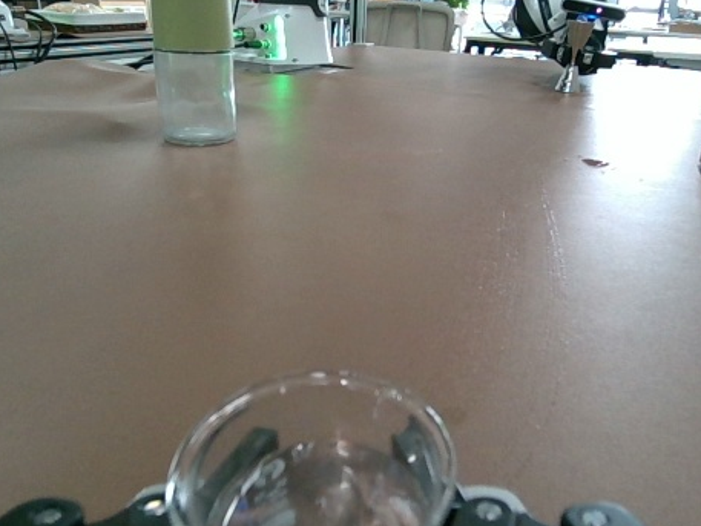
How far does the surface at (437, 335) lie from the point of view of this shot? Give it in centimetres. Say it as you would aloud.
twenty-six centimetres
the surface at (675, 83) vs the surface at (520, 356), which is further away
the surface at (675, 83)
From where this photo was taken, how far away is the surface at (505, 365)? Give it in centimetres. Say it as you would aloud.
twenty-four centimetres
Of the two, the surface at (164, 201) and the surface at (172, 144), which one is farther back?
the surface at (172, 144)
Distance of the surface at (43, 322) from the lens? Give it in centimetres. Say it as you would aloud.
twenty-six centimetres
Give an estimate of the distance between the surface at (675, 83) and the surface at (172, 144). Give it in centimetres. Say it as you would aloud.
one hundred nine centimetres
